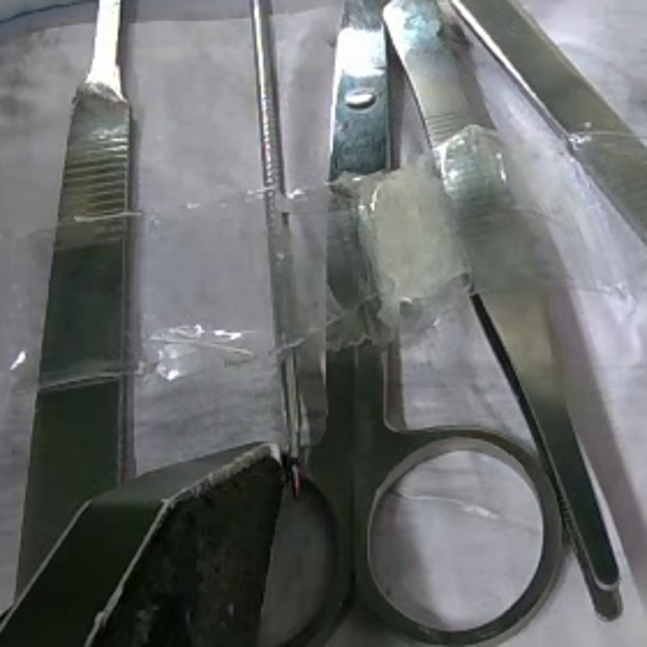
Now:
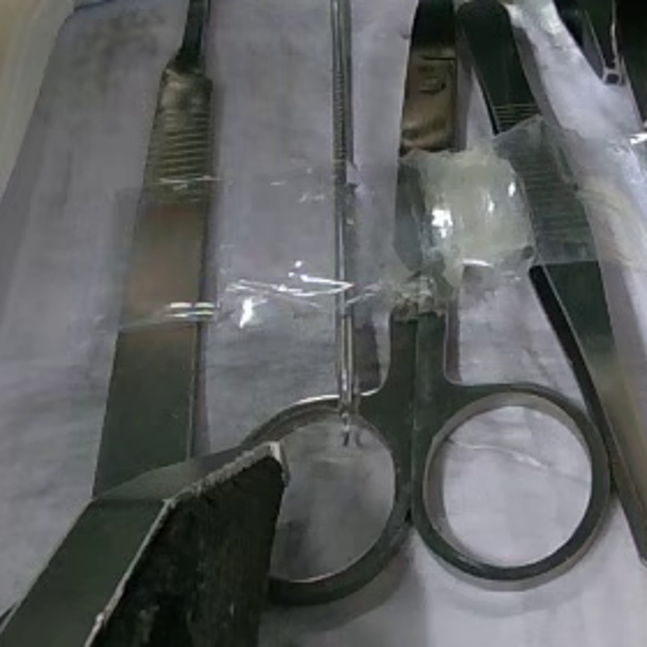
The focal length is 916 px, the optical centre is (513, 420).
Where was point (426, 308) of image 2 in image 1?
[363, 349]
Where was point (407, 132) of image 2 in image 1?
[338, 152]
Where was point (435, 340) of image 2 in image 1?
[374, 385]
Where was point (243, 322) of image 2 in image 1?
[172, 373]
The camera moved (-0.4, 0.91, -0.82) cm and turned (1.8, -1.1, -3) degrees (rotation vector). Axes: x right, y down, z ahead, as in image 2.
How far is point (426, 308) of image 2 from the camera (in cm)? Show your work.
Same point in image 1: (363, 349)
Lens distortion: small
Corrected for the turn = (363, 349) rotated by (-1.8, 1.1, 3) degrees = (384, 371)
Disparity in y = 371 - 308 = 63 px
Pixels from centre = 371 - 420 = -49 px
Depth = (focal length * move down - pixels from centre * move ahead) / disparity = (916 * 0.91 - (-49) * (-0.82)) / 63 = (833.56 - 40.18) / 63 = 793.38 / 63 = 12.6 cm
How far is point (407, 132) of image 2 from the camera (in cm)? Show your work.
Same point in image 1: (338, 152)
Lens distortion: small
Corrected for the turn = (338, 152) rotated by (-1.8, 1.1, 3) degrees = (371, 176)
Disparity in y = 176 - 132 = 44 px
Pixels from centre = 176 - 420 = -244 px
Depth = (focal length * move down - pixels from centre * move ahead) / disparity = (916 * 0.91 - (-244) * (-0.82)) / 44 = (833.56 - 200.08) / 44 = 633.48 / 44 = 14.4 cm
